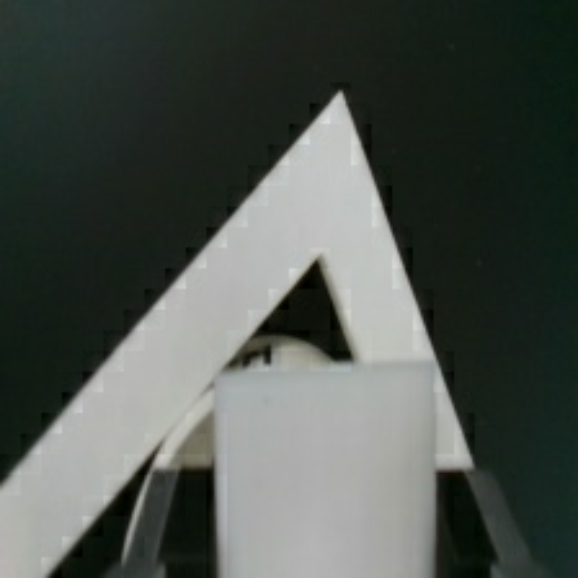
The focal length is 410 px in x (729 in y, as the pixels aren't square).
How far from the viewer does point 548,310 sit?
165mm

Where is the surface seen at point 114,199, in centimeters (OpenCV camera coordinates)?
(-6.5, -1.7, 15.0)

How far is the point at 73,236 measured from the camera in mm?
149

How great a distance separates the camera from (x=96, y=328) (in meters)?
0.152

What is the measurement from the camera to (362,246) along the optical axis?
0.418 ft

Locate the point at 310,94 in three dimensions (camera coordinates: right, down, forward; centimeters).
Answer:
(0.7, -4.0, 15.4)

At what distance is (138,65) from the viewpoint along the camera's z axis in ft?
0.487

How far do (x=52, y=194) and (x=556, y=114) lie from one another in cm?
19.2

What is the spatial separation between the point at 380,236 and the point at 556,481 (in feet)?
0.349

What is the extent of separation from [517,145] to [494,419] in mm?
62

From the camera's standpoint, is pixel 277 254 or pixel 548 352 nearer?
pixel 277 254

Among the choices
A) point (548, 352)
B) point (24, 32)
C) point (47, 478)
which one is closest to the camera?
point (47, 478)

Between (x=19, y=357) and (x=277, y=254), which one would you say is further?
(x=19, y=357)

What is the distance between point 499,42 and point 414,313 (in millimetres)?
77

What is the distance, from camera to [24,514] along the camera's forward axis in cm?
12.4

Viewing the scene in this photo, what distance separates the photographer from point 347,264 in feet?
0.418

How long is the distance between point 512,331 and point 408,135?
61 millimetres

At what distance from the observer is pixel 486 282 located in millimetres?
163

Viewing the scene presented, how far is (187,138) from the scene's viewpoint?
0.151 meters

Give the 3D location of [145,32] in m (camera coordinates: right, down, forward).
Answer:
(-0.053, -0.051, 0.148)

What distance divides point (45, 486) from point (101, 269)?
0.046 metres

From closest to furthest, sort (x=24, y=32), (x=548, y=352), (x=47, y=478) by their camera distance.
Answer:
1. (x=47, y=478)
2. (x=24, y=32)
3. (x=548, y=352)

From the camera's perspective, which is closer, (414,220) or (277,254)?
(277,254)
